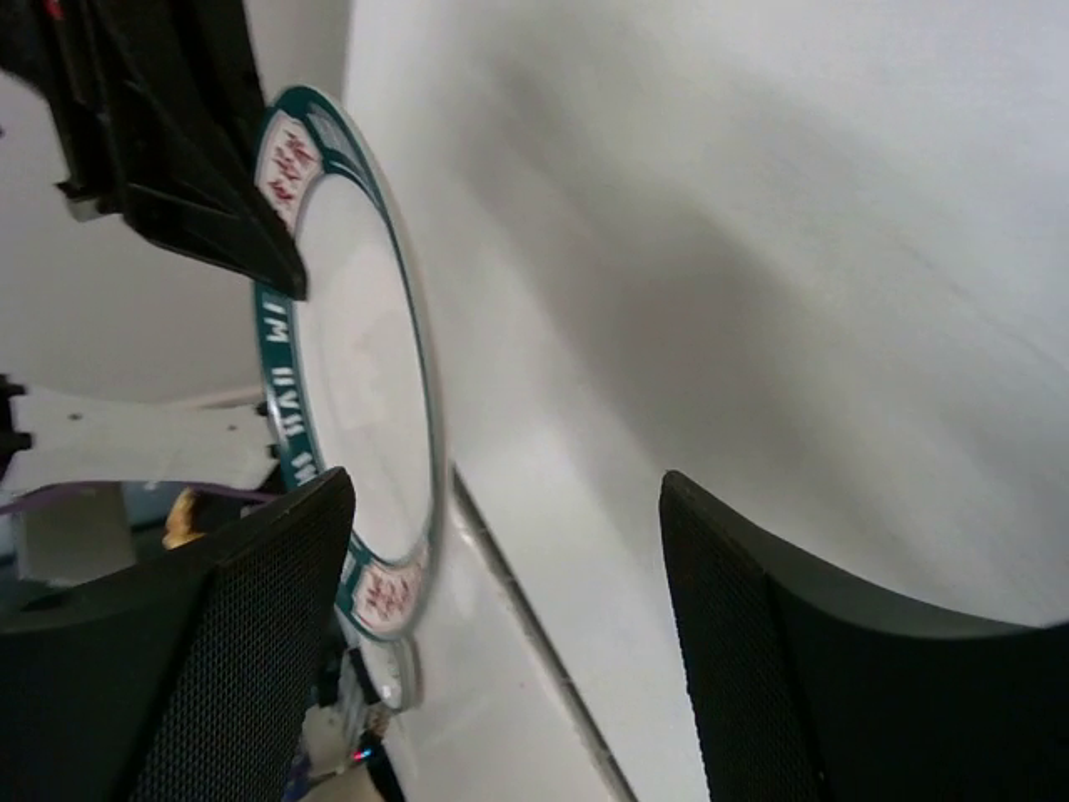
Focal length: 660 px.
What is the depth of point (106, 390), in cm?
87.7
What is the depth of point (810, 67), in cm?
24.9
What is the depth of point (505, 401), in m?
0.49
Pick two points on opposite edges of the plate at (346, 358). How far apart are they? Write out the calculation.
True size: about 17.1 cm
Edges: (304, 87), (391, 638)
Apparent size = sqrt((391 - 304)^2 + (638 - 87)^2) = 558 px
